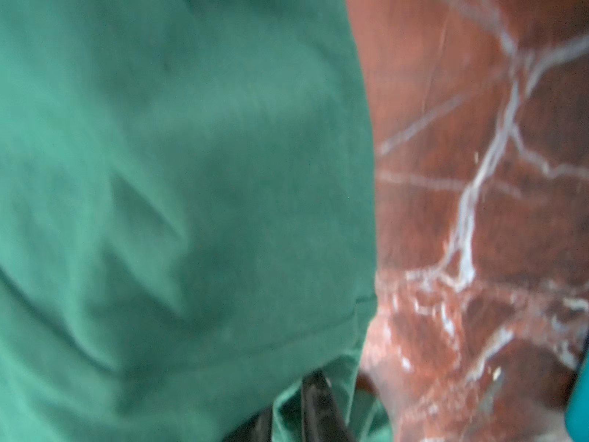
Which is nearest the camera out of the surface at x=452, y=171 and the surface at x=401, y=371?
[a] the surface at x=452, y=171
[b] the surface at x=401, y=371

a

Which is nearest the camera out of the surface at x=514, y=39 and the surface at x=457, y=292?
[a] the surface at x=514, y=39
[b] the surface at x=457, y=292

a

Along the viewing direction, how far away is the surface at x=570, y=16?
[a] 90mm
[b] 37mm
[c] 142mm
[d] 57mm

a

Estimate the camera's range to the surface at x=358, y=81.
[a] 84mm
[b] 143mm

a

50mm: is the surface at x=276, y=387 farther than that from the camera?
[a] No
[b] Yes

b

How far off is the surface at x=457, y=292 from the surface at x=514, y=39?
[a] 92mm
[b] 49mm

a

